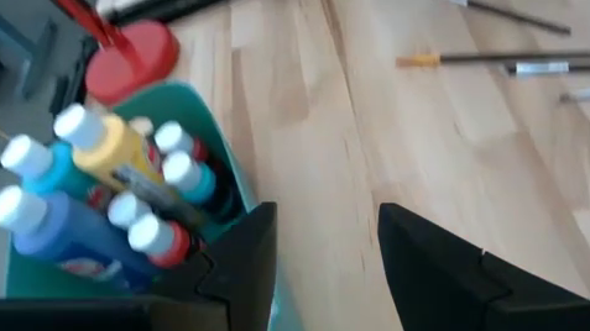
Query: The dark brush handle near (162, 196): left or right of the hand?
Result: left
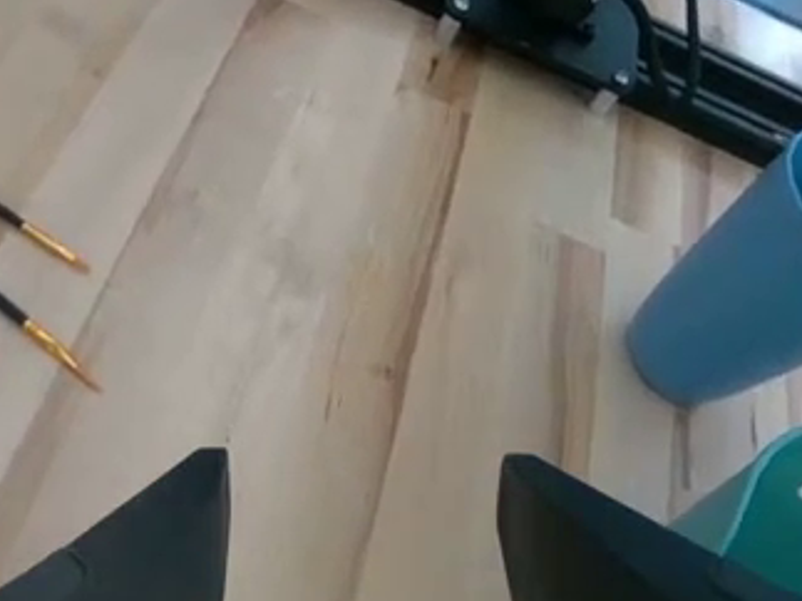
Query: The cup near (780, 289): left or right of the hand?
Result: right
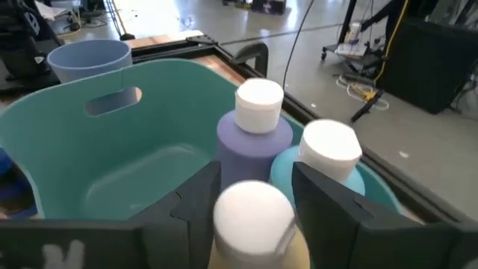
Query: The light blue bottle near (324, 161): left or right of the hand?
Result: right
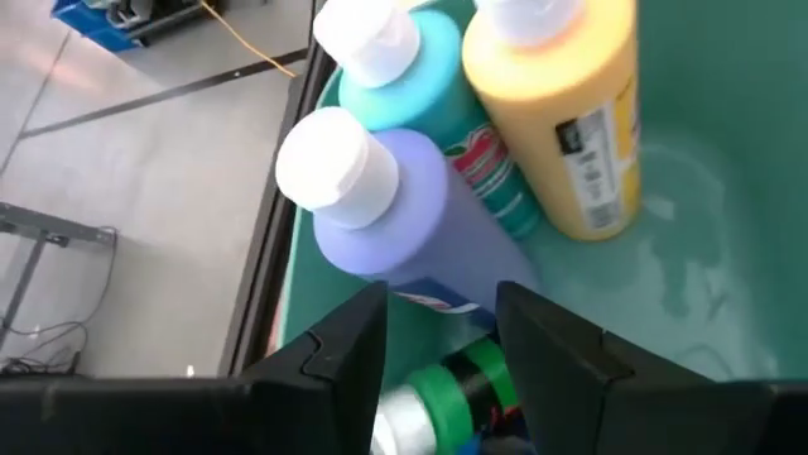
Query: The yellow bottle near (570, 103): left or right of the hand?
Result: right
